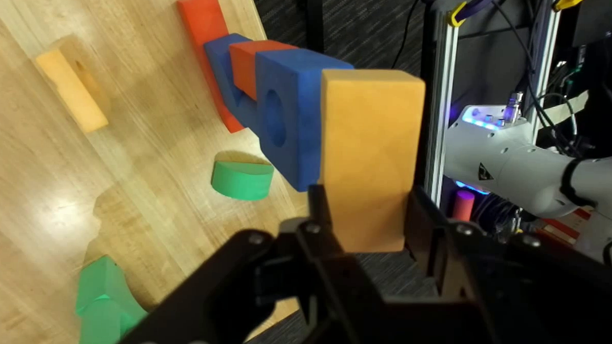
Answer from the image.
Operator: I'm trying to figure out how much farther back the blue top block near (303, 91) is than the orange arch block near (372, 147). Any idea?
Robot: 44 mm
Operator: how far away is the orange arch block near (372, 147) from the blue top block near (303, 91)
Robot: 63 mm
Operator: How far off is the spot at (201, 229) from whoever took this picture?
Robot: 528 mm
